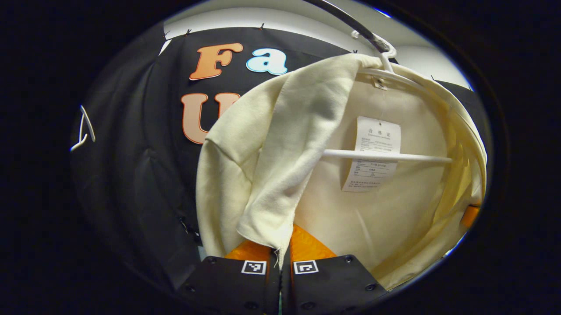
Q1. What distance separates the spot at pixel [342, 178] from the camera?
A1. 125 mm.

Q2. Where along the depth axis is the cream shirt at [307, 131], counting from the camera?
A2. 91 mm.

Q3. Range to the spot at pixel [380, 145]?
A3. 106 mm.

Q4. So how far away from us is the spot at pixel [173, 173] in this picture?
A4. 737 mm.

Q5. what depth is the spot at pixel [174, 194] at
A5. 739 mm.

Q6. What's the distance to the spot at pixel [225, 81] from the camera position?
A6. 608 mm.

